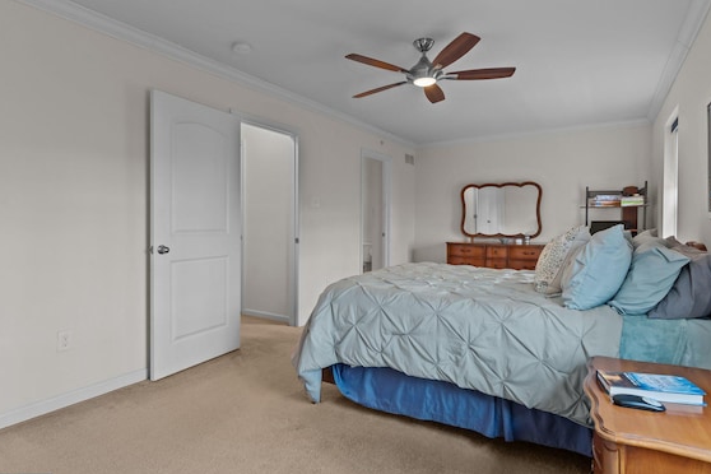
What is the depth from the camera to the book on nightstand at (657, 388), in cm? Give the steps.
Edges: (598, 382), (705, 393)
True span across the line of sight ≈ 33.8 cm
Apparent span = √((705 - 598)² + (393 - 382)²) = 108 px
Focal length ≈ 420 px
Distance from the camera = focal length · true span / apparent span = 420 · 33.8 / 108 = 131.4 cm
